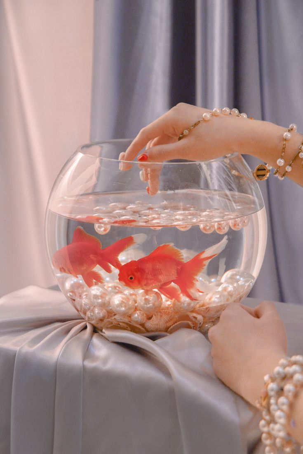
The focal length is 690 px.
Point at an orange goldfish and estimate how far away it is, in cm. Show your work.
Position in the image: (168, 270)
Edge pixels: (119, 280), (223, 248)
Size in pixels = √((223 - 119)² + (280 - 248)²) = 109 px
Physical size ≈ 12.0 cm
Depth = focal length × physical size / size in pixels = 690 × 12.0 / 109 = 76.0 cm
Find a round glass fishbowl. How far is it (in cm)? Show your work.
Position in the image: (154, 237)
Edge pixels: (45, 230), (265, 245)
Size in pixels = √((265 - 45)² + (245 - 230)²) = 221 px
Physical size ≈ 25.0 cm
Depth = focal length × physical size / size in pixels = 690 × 25.0 / 221 = 78.1 cm
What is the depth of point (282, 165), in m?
0.90
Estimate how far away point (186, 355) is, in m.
0.77
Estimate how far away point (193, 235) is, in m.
0.76
